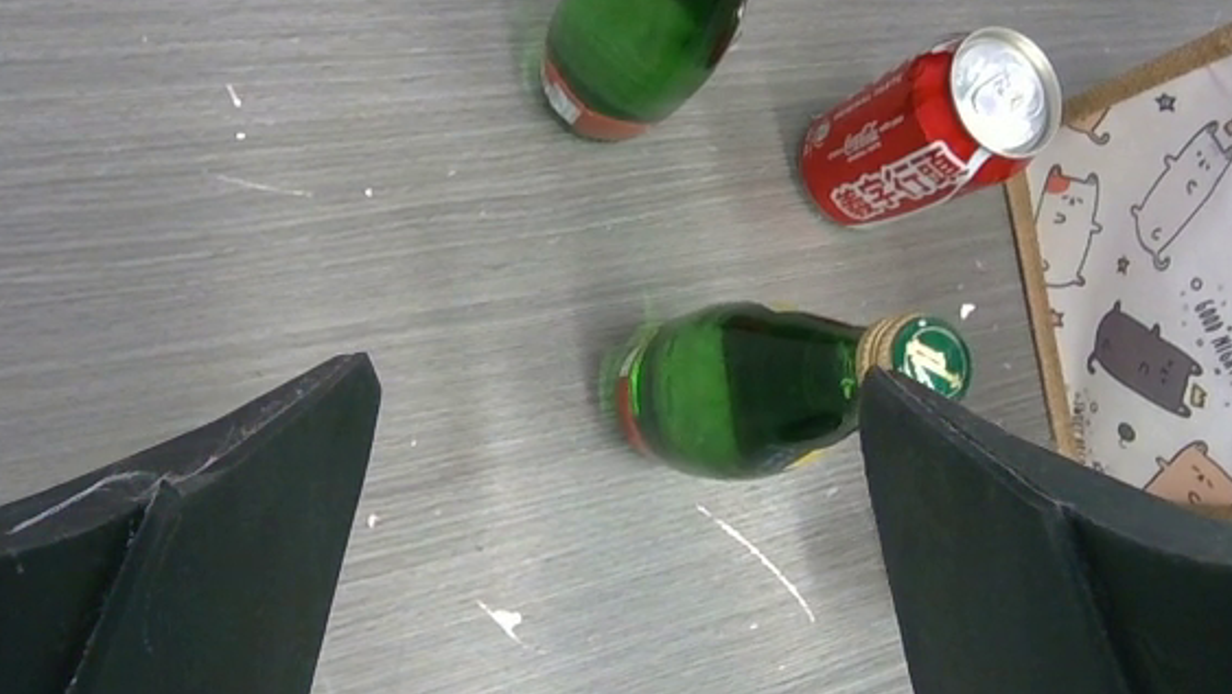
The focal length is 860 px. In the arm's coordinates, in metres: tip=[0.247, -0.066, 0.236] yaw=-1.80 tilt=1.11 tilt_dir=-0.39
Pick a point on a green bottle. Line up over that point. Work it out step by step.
Green bottle: pixel (749, 388)
Where the gripper would land: (458, 421)
Offset right in the picture: about 0.079 m
Offset up in the picture: about 0.008 m
Picture right, in the arm's axes = (cos(yaw), sin(yaw)) = (cos(-1.80), sin(-1.80)) = (-0.227, -0.974)
Picture up, in the arm's axes = (-sin(yaw), cos(yaw)) = (0.974, -0.227)
Move = offset right * picture right + offset up * picture up = 0.079 * (-0.227, -0.974) + 0.008 * (0.974, -0.227) = (-0.010, -0.079) m
Target = tip + move = (0.247, -0.066) + (-0.010, -0.079) = (0.237, -0.145) m
Length of the move = sqrt((-0.010)^2 + (-0.079)^2) = 0.080 m
Already lined up (within 0.02 m)? 0.080 >= 0.02, so no
